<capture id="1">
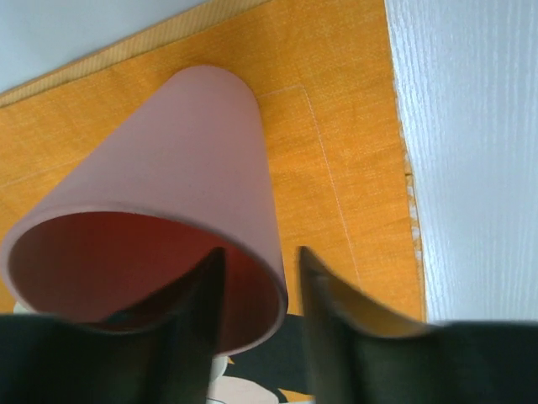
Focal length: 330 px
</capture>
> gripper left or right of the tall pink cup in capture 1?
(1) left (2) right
(2)
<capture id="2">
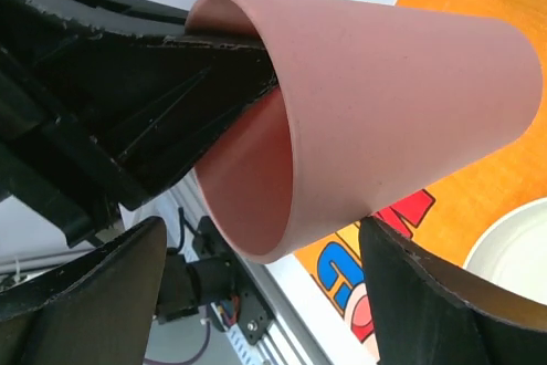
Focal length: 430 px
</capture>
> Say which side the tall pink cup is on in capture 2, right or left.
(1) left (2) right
(2)
